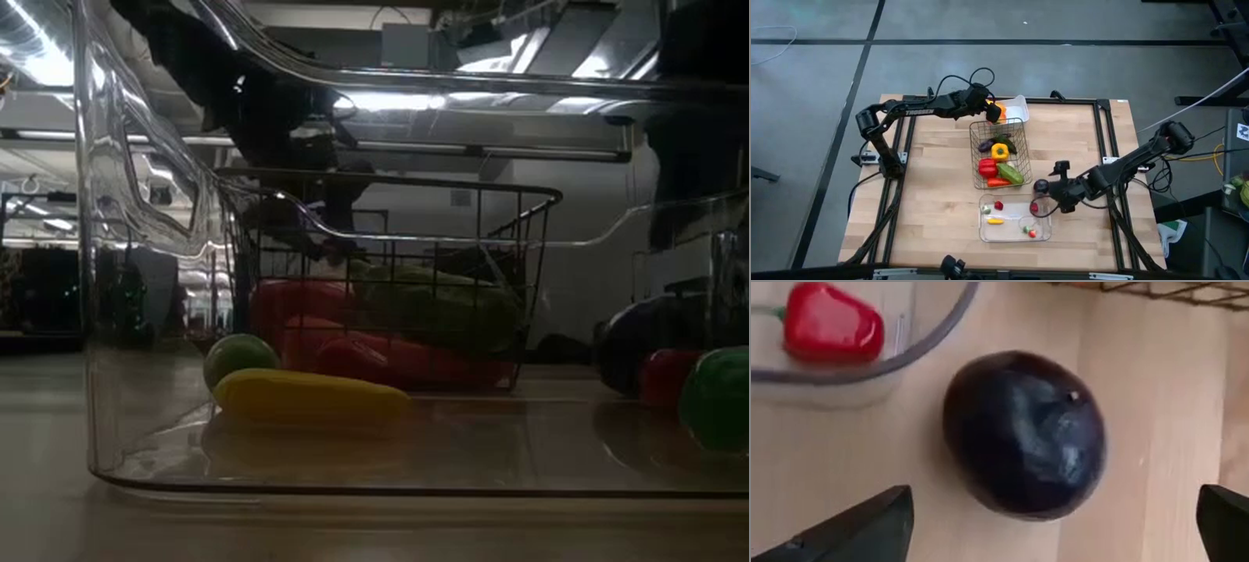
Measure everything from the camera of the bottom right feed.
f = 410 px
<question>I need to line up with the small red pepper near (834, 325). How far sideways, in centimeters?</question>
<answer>left by 7.7</answer>
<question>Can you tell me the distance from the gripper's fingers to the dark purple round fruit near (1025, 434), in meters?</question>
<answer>0.039</answer>
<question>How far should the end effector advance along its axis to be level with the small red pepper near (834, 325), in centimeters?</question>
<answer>6.2</answer>
